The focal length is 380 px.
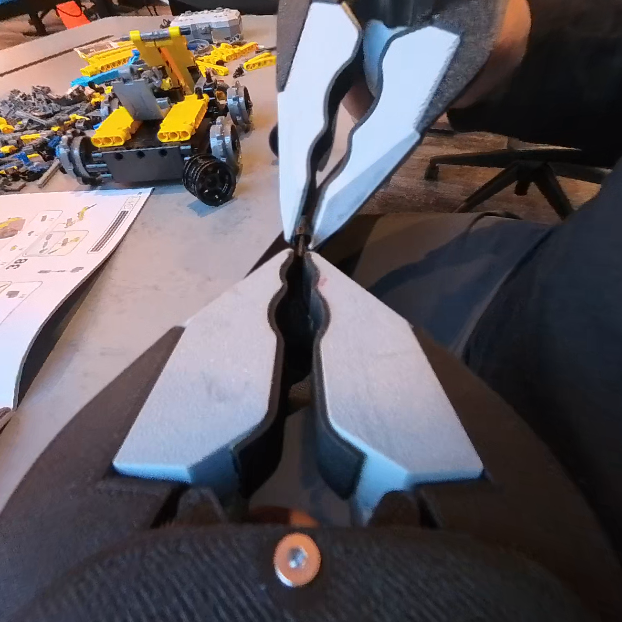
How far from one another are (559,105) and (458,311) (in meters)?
0.16

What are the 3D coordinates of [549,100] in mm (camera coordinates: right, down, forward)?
(167, -149, 268)

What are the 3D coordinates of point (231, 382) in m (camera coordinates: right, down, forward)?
(-0.017, 0.015, 0.081)

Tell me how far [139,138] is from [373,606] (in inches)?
12.10

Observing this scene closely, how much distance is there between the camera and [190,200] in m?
0.27

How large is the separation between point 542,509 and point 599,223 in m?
0.17

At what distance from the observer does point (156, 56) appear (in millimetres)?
310

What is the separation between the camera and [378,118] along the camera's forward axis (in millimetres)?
152

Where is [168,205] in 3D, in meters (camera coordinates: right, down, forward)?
(-0.102, -0.076, 0.266)

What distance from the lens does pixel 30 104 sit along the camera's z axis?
419 millimetres

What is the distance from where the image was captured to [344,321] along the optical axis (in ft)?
0.32

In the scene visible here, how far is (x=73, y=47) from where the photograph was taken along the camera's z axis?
63.5cm

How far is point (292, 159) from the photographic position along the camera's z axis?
0.518 feet

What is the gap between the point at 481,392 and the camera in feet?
0.26

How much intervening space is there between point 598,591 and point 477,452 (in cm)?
2.2

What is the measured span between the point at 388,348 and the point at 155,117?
272mm

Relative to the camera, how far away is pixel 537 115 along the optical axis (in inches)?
10.92
